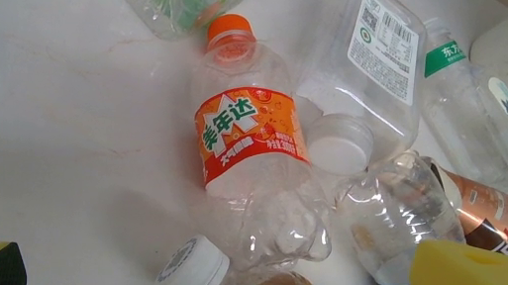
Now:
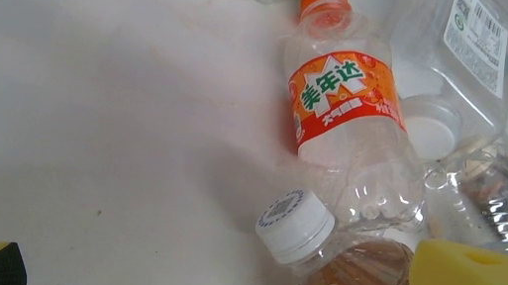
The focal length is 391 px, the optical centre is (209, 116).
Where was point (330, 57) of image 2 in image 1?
[224, 96]
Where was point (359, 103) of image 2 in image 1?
[251, 141]
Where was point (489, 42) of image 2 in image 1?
[399, 49]
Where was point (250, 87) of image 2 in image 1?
[157, 130]
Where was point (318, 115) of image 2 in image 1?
[216, 155]
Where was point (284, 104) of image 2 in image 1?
[194, 141]
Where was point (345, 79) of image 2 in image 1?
[237, 118]
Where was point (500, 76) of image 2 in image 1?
[410, 83]
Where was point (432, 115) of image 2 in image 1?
[340, 134]
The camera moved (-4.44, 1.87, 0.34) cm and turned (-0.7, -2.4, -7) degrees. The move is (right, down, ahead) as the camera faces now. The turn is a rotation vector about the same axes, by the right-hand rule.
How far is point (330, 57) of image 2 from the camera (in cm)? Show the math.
Same point in image 1: (224, 96)
Lens distortion: small
Without the rotation = (224, 96) rotated by (0.7, 2.4, 7) degrees = (243, 94)
Parallax in x = 243 - 330 = -87 px
Pixels from centre = 243 - 209 = 34 px
Depth = (focal length * move right - pixels from centre * move ahead) / parallax = (391 * (-4.44) - 34 * 0.34) / (-87) = (-1736.04 - 11.56) / (-87) = -1747.6 / (-87) = 20.1 cm
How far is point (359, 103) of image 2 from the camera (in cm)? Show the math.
Same point in image 1: (251, 141)
Lens distortion: small
Without the rotation = (251, 141) rotated by (0.7, 2.4, 7) degrees = (264, 142)
Parallax in x = 264 - 359 = -95 px
Pixels from centre = 264 - 209 = 55 px
Depth = (focal length * move right - pixels from centre * move ahead) / parallax = (391 * (-4.44) - 55 * 0.34) / (-95) = (-1736.04 - 18.7) / (-95) = -1754.74 / (-95) = 18.5 cm
